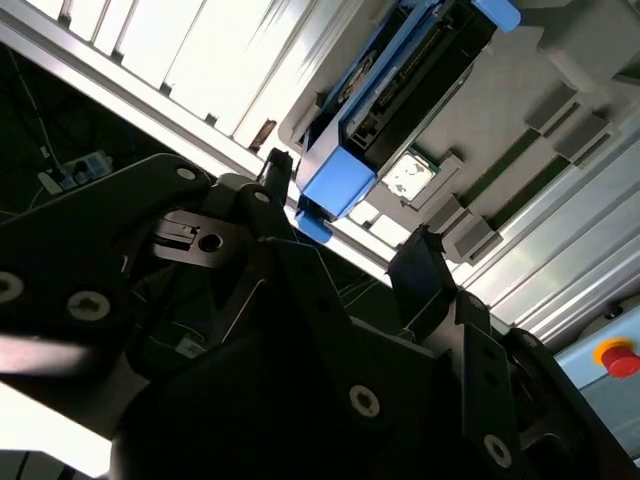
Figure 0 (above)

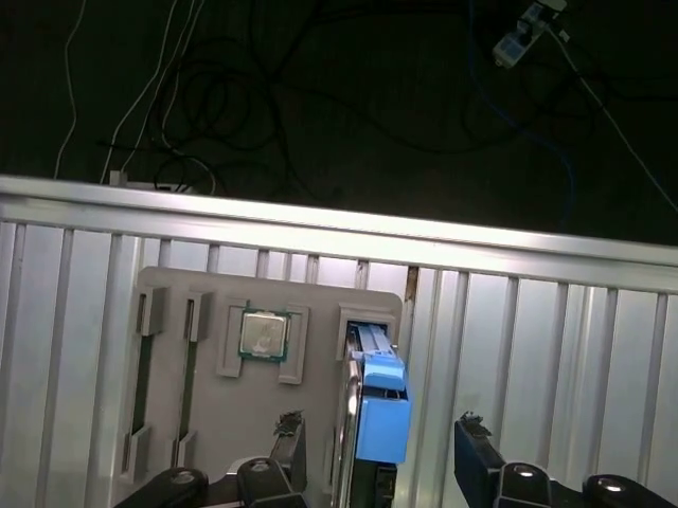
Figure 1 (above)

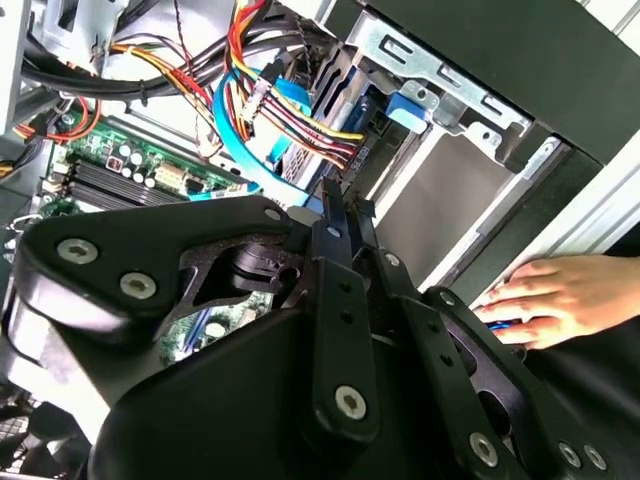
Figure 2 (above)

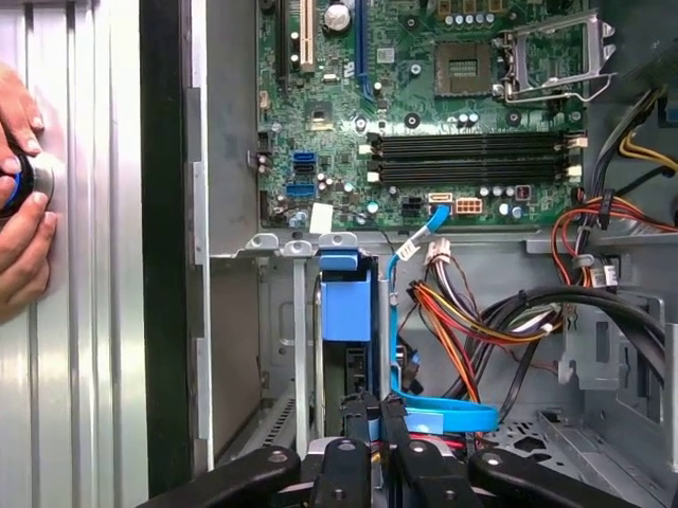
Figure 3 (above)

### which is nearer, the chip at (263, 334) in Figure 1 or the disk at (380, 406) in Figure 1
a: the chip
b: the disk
b

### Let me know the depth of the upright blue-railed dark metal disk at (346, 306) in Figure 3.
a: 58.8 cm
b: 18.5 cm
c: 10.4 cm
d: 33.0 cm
b

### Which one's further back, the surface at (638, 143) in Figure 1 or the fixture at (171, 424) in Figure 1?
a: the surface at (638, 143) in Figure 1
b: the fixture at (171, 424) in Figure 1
a

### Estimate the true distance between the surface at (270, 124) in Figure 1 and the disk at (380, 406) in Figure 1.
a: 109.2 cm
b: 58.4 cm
a

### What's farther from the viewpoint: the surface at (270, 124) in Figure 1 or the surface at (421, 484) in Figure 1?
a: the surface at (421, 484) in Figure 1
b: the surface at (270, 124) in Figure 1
b

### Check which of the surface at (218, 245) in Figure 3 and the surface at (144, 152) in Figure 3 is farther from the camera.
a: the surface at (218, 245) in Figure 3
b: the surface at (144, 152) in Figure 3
a

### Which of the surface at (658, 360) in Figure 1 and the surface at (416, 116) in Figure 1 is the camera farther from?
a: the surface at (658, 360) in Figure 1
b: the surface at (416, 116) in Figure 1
b

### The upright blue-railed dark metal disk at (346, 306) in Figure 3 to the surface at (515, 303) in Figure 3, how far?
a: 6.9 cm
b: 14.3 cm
b

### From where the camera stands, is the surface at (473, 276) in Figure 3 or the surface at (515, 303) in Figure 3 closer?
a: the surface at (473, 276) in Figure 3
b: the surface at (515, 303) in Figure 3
b

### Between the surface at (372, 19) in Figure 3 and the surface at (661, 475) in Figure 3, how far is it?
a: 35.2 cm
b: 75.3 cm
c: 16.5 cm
a

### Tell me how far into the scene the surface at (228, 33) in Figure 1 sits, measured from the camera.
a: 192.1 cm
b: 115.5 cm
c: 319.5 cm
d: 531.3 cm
b

